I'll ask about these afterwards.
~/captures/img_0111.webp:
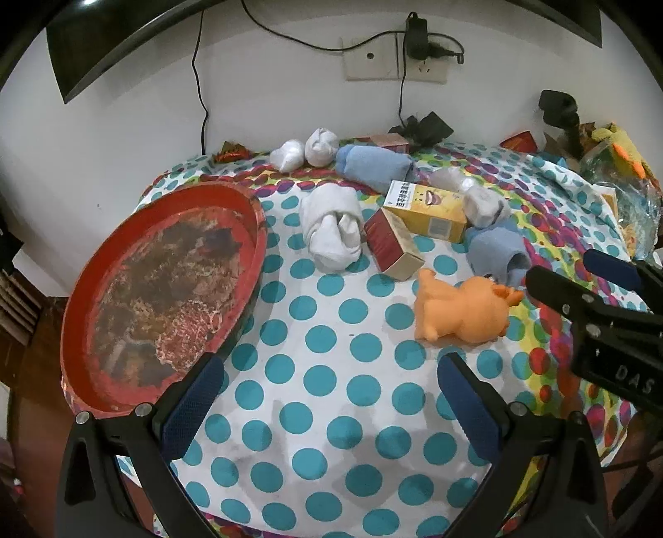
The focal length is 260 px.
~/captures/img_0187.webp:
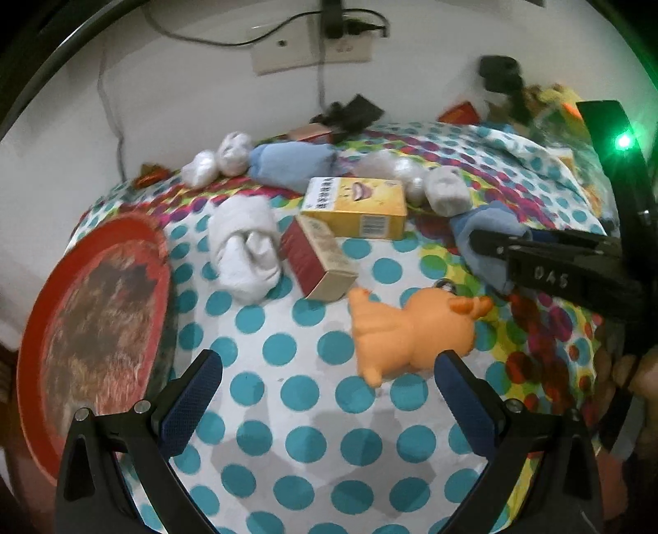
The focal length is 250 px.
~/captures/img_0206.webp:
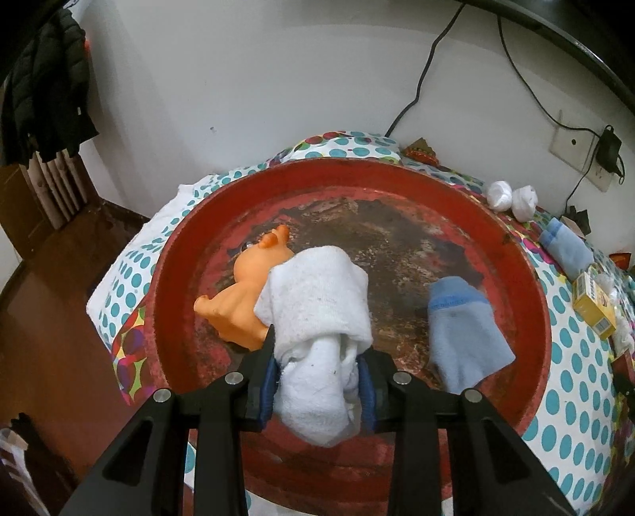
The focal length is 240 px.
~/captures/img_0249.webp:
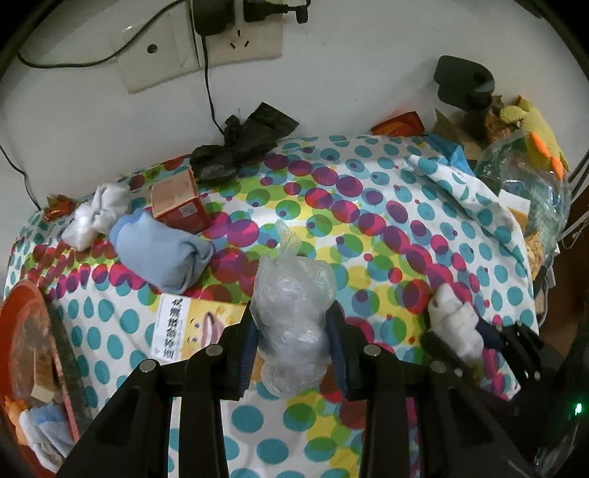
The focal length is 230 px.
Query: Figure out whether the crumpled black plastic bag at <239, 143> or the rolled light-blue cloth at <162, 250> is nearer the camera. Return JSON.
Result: {"estimate": "rolled light-blue cloth"}
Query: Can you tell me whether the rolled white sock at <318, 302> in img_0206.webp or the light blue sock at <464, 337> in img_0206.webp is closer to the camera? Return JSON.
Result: {"estimate": "rolled white sock"}
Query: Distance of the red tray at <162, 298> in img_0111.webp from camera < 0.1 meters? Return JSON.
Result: {"estimate": false}
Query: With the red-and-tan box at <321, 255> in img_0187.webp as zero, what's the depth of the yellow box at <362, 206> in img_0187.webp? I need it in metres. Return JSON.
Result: {"estimate_m": 0.033}
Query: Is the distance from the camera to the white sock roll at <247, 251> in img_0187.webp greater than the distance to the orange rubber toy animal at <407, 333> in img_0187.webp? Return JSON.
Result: {"estimate": true}
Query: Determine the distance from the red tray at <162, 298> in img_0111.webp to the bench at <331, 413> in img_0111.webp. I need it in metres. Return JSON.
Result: {"estimate_m": 0.220}
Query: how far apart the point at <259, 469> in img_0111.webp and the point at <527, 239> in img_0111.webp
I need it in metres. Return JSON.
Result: {"estimate_m": 0.344}
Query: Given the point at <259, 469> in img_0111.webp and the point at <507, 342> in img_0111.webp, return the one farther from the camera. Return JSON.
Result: {"estimate": "point at <507, 342> in img_0111.webp"}
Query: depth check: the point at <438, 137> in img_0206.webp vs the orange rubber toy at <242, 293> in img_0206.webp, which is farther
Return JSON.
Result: {"estimate": "point at <438, 137> in img_0206.webp"}
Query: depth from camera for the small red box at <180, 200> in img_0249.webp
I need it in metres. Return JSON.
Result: {"estimate_m": 0.169}
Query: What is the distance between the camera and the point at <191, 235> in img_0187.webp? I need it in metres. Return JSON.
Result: {"estimate_m": 0.244}
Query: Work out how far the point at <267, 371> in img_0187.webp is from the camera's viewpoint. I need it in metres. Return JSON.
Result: {"estimate_m": 0.157}
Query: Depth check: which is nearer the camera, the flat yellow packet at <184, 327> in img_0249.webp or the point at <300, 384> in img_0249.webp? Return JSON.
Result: {"estimate": "point at <300, 384> in img_0249.webp"}
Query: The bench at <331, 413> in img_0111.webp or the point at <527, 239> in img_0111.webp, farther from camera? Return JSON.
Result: {"estimate": "point at <527, 239> in img_0111.webp"}
